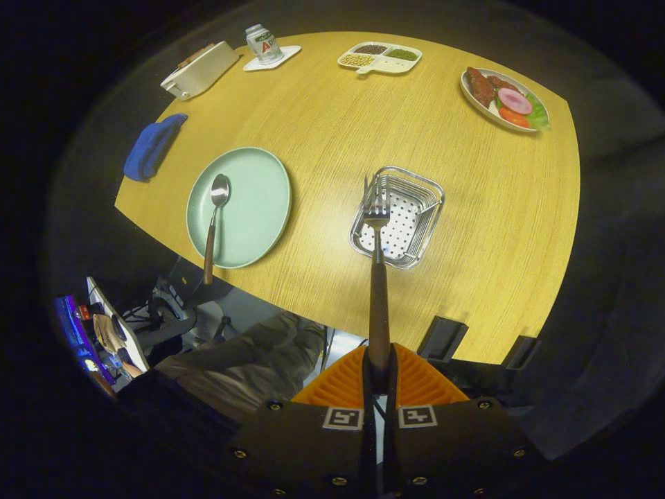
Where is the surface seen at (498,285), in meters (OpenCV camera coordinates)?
(0.246, 0.061, 0.271)

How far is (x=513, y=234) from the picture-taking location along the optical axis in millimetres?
265

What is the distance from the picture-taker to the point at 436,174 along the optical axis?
29.2 cm

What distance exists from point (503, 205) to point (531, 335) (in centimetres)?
27.0

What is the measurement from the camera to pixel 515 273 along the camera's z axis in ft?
0.865

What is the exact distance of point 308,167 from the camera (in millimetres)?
331

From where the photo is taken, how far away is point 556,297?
24.5 centimetres

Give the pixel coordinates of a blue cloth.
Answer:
[152,145]

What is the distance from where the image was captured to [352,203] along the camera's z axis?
31.7 centimetres

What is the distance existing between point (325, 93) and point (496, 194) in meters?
0.364

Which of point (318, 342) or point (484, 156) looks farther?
point (318, 342)

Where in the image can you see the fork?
[377,229]

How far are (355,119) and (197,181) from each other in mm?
293

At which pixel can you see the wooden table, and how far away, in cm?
[495,229], 27.2 cm

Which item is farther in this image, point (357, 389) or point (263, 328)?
point (263, 328)

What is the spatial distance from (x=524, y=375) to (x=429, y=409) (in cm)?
53.9

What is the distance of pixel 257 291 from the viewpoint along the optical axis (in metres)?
0.351

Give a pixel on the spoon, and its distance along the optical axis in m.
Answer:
[213, 219], 0.339 m

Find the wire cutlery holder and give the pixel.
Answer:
[425, 190]

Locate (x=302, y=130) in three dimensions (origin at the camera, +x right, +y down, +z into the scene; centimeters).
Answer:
(-6.1, -22.9, 33.5)

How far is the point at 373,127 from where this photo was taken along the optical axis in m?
0.312

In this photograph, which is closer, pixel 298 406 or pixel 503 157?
pixel 298 406

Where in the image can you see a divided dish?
(379, 57)
